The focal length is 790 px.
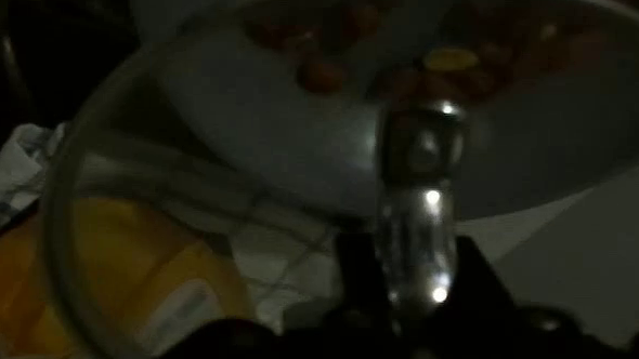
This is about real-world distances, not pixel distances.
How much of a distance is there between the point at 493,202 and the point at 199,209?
0.123 m

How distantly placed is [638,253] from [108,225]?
0.831ft

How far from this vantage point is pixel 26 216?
1.002 ft

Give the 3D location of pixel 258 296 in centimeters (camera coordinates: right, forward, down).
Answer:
(-3.0, 38.4, 5.7)

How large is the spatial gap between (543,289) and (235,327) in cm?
33.4

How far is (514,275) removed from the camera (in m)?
0.438

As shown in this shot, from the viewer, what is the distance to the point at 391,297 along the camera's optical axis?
0.506 ft

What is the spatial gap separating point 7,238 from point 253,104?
11.6 cm

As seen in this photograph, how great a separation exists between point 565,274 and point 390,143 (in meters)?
0.283

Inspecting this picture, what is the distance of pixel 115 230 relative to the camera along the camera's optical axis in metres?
0.303

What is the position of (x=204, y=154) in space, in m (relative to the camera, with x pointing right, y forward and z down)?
(-0.048, 0.326, -0.010)

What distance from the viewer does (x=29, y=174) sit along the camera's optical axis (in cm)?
30.1

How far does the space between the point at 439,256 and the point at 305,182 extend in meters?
0.130

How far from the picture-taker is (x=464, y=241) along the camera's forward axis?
0.165 metres

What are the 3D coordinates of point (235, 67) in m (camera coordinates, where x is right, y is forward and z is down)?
(-0.027, 0.250, -0.035)

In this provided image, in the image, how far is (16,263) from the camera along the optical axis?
0.947 feet

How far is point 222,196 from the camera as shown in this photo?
34.0 cm

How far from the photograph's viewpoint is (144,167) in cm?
32.2
